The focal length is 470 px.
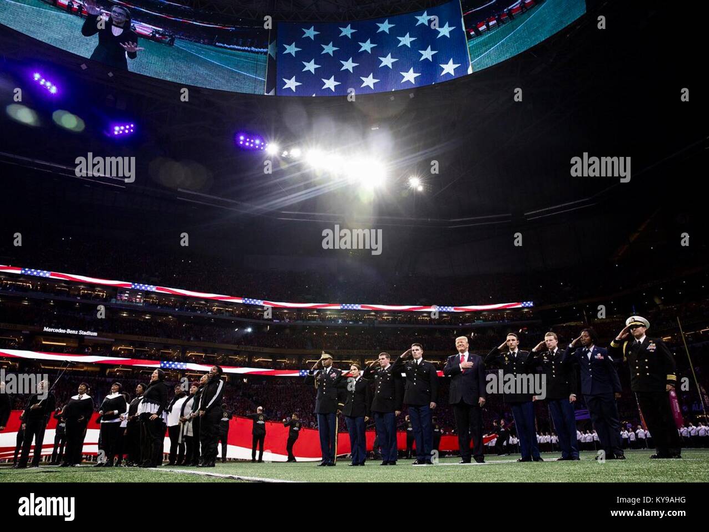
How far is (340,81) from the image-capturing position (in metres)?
22.4

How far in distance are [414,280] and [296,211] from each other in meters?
11.3

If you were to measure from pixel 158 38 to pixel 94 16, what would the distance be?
2660 mm

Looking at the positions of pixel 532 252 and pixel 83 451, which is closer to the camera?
pixel 83 451

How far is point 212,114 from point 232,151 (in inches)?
196

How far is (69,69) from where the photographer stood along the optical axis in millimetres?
20917

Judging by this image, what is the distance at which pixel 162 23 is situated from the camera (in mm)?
22140

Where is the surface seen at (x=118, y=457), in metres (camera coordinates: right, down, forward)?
(-4.89, 3.98, 9.65)

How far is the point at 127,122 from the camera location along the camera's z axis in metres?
25.3

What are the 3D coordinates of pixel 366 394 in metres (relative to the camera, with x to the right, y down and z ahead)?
(0.23, 2.58, 9.34)

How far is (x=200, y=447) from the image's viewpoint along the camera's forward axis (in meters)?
10.6

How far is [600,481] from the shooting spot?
3431 mm

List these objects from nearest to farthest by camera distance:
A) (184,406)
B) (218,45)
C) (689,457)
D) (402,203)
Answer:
(689,457)
(184,406)
(218,45)
(402,203)

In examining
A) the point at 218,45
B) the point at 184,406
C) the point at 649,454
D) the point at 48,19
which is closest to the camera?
the point at 649,454

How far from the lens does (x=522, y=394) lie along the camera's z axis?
7244 mm

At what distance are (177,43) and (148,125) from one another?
5290 mm

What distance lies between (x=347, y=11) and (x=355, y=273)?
69.3ft

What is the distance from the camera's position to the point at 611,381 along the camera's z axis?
7040 mm

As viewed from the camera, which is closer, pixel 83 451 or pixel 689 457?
pixel 689 457

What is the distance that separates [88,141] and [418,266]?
25.7m

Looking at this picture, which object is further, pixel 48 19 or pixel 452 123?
pixel 452 123

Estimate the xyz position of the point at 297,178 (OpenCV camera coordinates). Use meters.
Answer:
(-3.58, -5.50, 29.45)

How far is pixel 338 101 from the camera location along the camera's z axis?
77.1ft
